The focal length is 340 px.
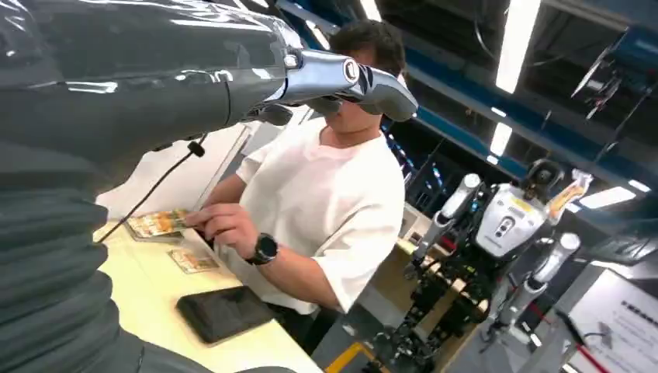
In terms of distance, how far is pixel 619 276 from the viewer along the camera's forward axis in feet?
17.798

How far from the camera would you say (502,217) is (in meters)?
1.780

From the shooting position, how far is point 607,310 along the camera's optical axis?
5369 mm

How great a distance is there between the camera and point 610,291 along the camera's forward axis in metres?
5.426

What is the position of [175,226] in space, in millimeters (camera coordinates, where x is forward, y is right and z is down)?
(612, -278, 70)

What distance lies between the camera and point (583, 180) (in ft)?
5.480

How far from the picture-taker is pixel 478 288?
1862 millimetres

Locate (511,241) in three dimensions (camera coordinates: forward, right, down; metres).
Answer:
(1.740, 0.954, 0.275)

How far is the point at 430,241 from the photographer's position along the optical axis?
201.2 cm

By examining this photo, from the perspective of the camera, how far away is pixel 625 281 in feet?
17.632

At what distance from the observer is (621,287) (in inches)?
211.56
